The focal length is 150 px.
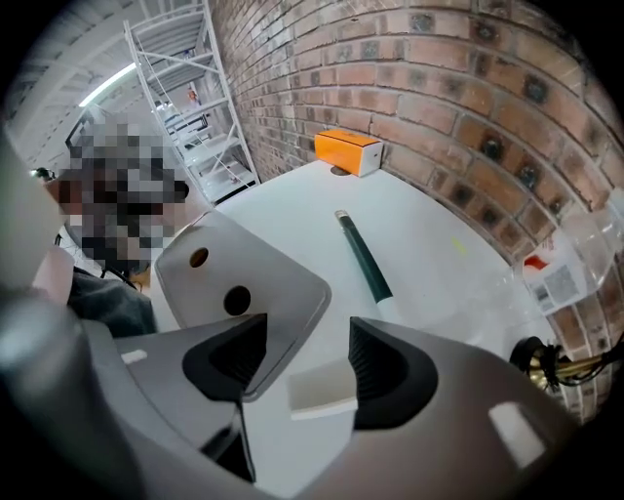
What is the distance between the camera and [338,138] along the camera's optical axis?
1.004 ft

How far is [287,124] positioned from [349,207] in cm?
58.8

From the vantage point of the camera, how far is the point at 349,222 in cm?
23.0

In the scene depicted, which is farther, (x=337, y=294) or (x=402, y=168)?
(x=402, y=168)

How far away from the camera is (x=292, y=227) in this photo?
255 mm

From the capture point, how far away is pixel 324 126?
415 mm

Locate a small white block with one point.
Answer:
(323, 387)

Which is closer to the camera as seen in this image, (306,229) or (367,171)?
(306,229)

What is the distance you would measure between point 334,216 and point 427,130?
26.2cm

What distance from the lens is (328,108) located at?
35.6 cm

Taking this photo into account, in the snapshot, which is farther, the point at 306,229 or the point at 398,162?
the point at 398,162

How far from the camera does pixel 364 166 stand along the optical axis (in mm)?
306

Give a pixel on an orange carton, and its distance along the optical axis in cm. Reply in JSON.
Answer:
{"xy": [349, 149], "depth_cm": 29.4}

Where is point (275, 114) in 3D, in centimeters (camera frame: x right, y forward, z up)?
(-17.1, 58.2, 64.6)

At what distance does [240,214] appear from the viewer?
0.289 m

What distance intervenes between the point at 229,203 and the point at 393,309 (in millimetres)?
369

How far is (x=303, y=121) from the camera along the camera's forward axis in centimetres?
47.2

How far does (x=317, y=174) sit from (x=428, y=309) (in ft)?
1.161

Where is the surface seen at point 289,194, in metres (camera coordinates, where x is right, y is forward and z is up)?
(-0.046, 0.310, 0.110)
